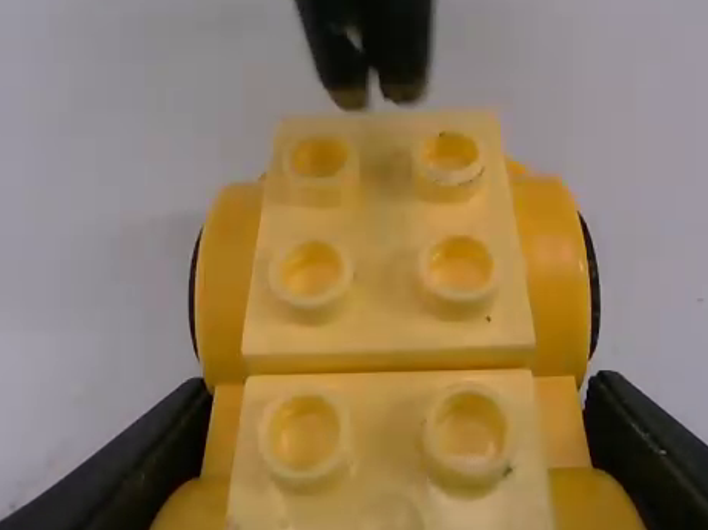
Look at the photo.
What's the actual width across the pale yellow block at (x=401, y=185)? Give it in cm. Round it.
3 cm.

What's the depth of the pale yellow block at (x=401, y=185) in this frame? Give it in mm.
73 mm.

